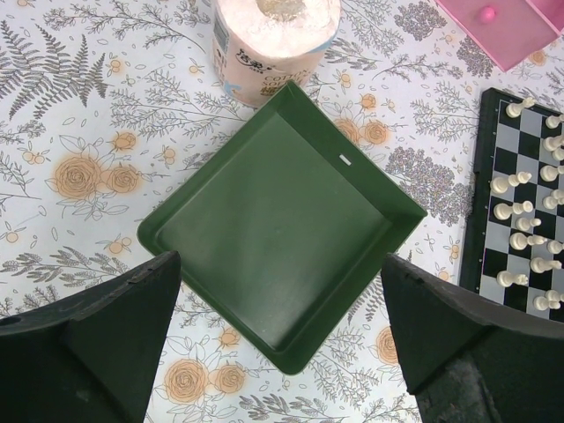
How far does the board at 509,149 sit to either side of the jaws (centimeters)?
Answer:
27.8 centimeters to the right to line up with the board at 509,149.
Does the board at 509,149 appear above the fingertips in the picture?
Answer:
Yes.
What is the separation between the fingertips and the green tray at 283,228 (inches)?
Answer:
About 8.3 inches straight-line.
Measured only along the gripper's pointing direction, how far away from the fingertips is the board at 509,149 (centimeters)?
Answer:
Approximately 25.2 centimeters.
